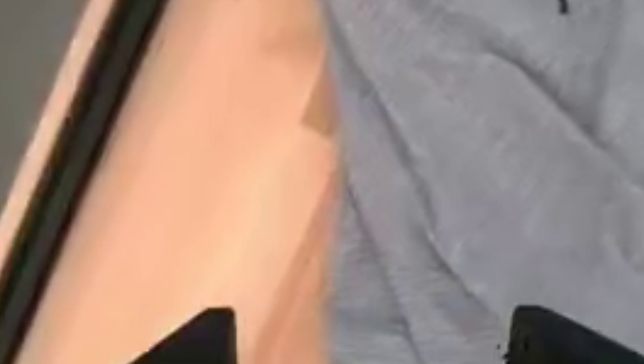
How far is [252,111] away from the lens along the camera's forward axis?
0.41m

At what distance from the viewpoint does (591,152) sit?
1.130 feet

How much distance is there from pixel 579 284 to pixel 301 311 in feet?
0.45

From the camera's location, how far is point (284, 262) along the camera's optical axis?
0.40 metres

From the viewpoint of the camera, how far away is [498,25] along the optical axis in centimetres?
37.3

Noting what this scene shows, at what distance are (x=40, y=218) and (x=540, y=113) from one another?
0.875 ft

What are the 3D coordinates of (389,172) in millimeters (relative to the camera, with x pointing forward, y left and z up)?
(384, -32, 4)

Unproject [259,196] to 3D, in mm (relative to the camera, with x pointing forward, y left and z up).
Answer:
(409, 32, -8)

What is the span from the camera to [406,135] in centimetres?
38.0

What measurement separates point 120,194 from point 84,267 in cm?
4.5

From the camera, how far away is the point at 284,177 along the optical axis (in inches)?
16.03

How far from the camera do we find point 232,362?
0.09m

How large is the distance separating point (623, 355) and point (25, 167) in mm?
403

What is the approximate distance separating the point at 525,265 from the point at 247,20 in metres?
0.19

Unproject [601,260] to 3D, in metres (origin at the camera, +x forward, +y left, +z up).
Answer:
(0.340, -0.120, -0.034)

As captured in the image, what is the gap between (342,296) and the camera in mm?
387

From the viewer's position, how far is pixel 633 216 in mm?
337

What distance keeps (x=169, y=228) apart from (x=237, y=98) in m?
0.08
